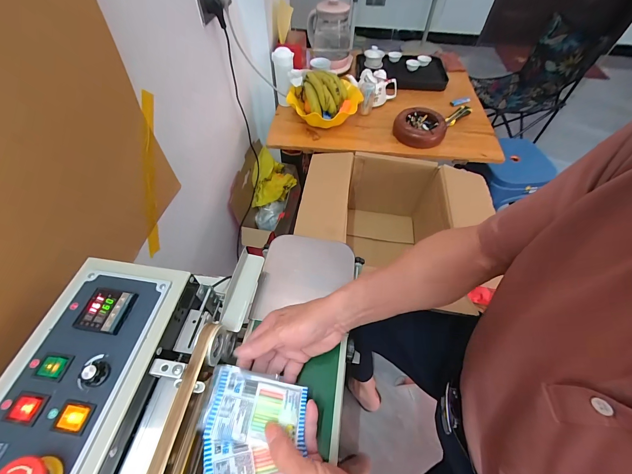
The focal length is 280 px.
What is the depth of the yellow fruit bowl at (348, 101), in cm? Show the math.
Opposite edges: (304, 71), (354, 114)
Actual span ≈ 22.2 cm
Span in pixels = √((354 − 304)² + (114 − 71)²) = 66 px
Distance = focal length × actual span ÷ span in pixels = 280 × 22.2 ÷ 66 = 94.2 cm
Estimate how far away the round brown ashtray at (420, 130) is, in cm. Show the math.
Opposite edges: (392, 127), (447, 127)
Actual span ≈ 18.5 cm
Span in pixels = 447 − 392 = 55 px
Distance = focal length × actual span ÷ span in pixels = 280 × 18.5 ÷ 55 = 94.2 cm
